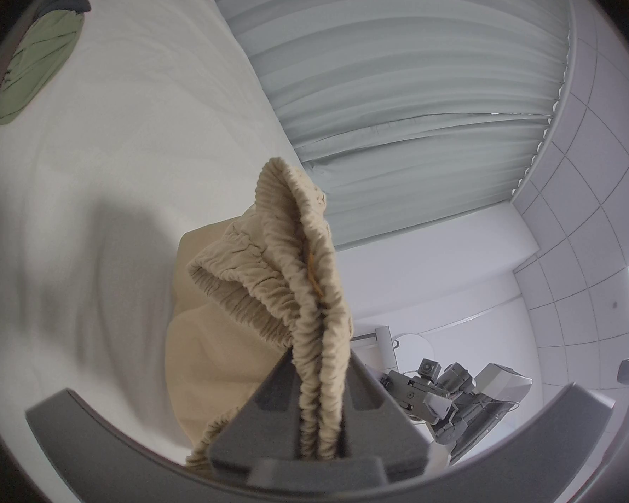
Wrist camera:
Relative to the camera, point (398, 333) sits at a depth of 216cm.
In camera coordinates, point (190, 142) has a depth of 25cm.
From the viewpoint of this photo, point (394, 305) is 207cm away.
